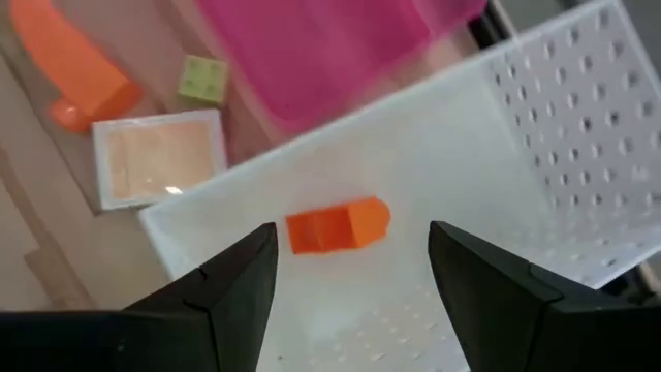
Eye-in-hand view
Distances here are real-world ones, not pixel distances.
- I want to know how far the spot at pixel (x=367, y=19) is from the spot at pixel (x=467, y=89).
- 11.2 centimetres.
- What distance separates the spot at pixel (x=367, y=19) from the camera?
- 30.2 centimetres.
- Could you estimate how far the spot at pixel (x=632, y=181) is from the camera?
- 22.6 centimetres.
